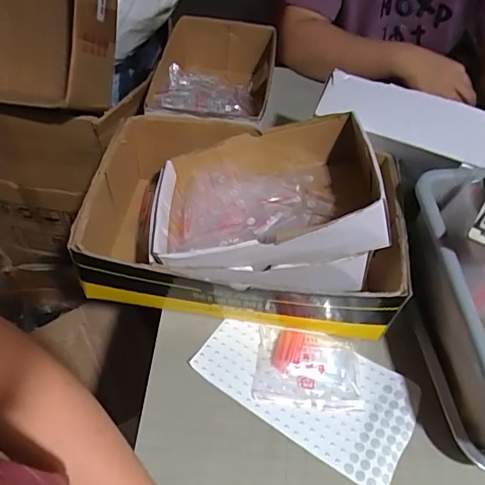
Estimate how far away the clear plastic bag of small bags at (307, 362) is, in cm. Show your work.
Edges: (255, 362), (357, 377)
Physical span ≈ 11.2 cm
Span in pixels = √((357 − 255)² + (377 − 362)²) = 103 px
Focal length ≈ 470 px
Depth = focal length × physical span / span in pixels = 470 × 11.2 / 103 = 51.1 cm
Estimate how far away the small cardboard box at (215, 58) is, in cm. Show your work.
Edges: (155, 69), (273, 69)
Physical span ≈ 18.4 cm
Span in pixels = 273 − 155 = 118 px
Depth = focal length × physical span / span in pixels = 470 × 18.4 / 118 = 73.3 cm
